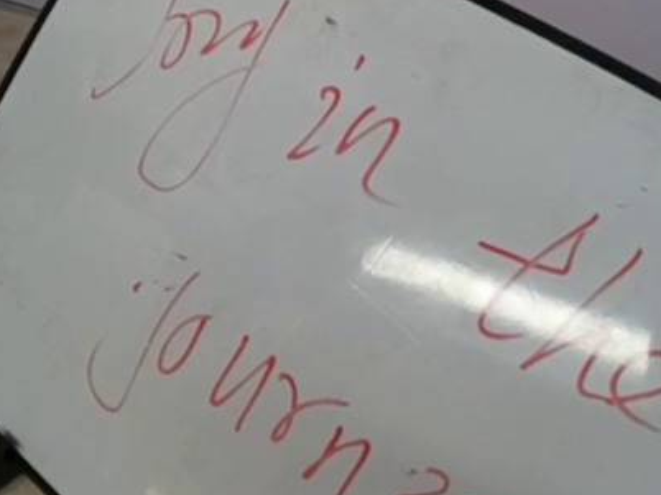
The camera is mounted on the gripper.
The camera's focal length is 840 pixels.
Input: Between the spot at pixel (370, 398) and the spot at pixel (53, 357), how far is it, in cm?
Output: 16.2cm
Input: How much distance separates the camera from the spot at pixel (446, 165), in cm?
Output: 32.7cm
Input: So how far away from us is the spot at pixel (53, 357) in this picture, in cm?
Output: 39.1cm
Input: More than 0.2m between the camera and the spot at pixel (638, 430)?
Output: yes
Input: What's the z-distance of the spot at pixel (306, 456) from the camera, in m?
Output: 0.337m
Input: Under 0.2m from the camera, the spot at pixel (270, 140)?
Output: no
